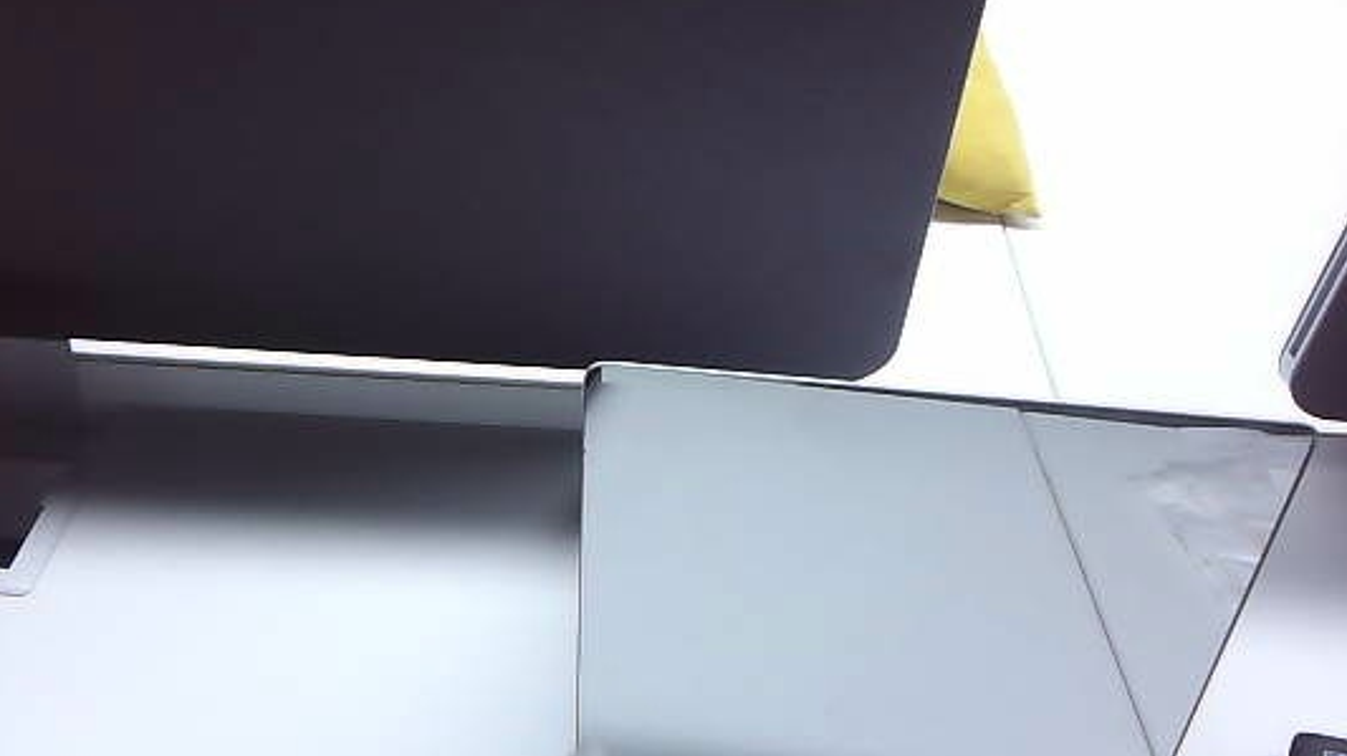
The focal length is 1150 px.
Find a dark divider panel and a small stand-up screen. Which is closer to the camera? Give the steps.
Dark divider panel: pixel (398, 26), depth ≈ 48.5 cm
Small stand-up screen: pixel (850, 630), depth ≈ 35.0 cm
Comparison: 35.0 < 48.5
Closer to the camera: small stand-up screen
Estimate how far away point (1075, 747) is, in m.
0.370
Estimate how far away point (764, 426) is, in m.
0.310
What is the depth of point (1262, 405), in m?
0.644
